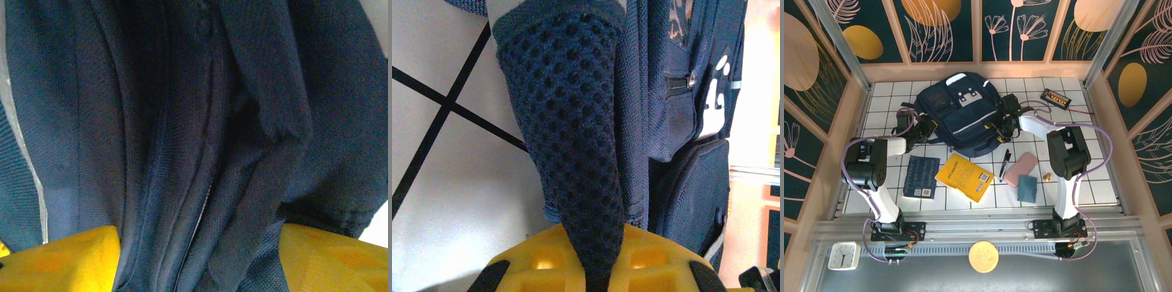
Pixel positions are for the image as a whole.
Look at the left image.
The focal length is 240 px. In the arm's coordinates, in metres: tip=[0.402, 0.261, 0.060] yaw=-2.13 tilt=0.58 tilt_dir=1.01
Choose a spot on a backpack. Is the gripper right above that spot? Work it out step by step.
Backpack: at (181, 122)
Where the gripper would land: (207, 226)
Gap right in the picture ~ -0.016 m
Gap up in the picture ~ 0.039 m
Picture right, in the arm's axes = (cos(yaw), sin(yaw)) = (cos(-2.13), sin(-2.13)) = (-0.531, -0.848)
Picture up, in the arm's axes = (-sin(yaw), cos(yaw)) = (0.848, -0.531)
Move = gap right * picture right + gap up * picture up = -0.016 * (-0.531, -0.848) + 0.039 * (0.848, -0.531) = (0.042, -0.007) m
New position = tip + move = (0.402, 0.261) + (0.042, -0.007) = (0.444, 0.254) m
Distance to move = sqrt(0.042**2 + (-0.007)**2) = 0.043 m
Lined up (within 0.02 m)? 0.043 >= 0.02, so no
